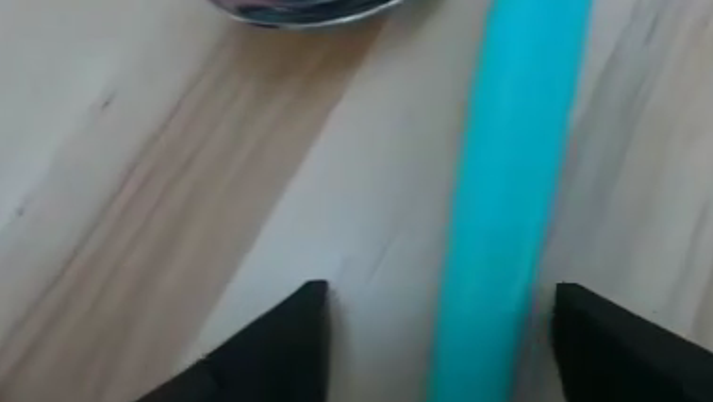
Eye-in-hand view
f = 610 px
Q1. What's the depth to the point at x=278, y=17? No need to be exact.
A1. Roughly 11cm.

Q2. the depth at the point at x=102, y=223? No need to be exact.
A2. Approximately 11cm.

Q3. Please determine how far apart the point at x=283, y=282 and the point at x=438, y=325 are. No need to be exact.
A3. Roughly 3cm.

Q4. Depth to the point at x=438, y=325, please. No need to be exact.
A4. Somewhere near 10cm.

